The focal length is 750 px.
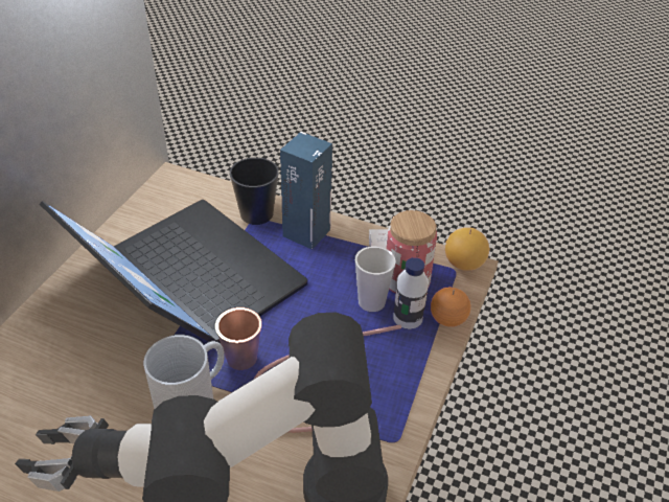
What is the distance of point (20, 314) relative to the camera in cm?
127.4

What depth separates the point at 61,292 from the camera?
1.313 m

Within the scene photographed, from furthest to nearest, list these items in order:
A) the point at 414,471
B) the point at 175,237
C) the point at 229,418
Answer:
the point at 175,237 > the point at 414,471 > the point at 229,418

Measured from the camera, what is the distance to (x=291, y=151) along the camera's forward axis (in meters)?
1.286

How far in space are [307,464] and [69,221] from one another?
1.834 feet

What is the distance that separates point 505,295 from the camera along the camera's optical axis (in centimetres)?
259.9

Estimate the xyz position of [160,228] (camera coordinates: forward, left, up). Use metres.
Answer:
(1.419, 0.328, 0.042)

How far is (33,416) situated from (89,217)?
412 mm

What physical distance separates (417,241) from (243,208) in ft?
1.217

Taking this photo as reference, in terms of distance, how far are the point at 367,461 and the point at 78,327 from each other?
58.4cm

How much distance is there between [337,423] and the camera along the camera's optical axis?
0.852 meters

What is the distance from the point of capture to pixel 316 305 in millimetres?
1301

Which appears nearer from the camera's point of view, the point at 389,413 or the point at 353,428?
the point at 353,428

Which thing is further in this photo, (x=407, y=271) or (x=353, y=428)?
(x=407, y=271)

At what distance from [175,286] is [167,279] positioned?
0.070 ft

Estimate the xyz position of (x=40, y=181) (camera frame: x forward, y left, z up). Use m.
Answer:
(1.242, 0.485, 0.115)

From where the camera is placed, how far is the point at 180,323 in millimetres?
1131

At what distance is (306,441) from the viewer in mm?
1107

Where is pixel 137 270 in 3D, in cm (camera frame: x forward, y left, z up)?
(130.4, 34.1, -3.3)

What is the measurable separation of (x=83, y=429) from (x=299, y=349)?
305 mm

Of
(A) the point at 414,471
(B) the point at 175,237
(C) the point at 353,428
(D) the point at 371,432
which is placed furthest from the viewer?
(B) the point at 175,237

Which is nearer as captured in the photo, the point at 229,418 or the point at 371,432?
the point at 229,418

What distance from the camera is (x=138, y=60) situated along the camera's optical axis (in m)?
1.398
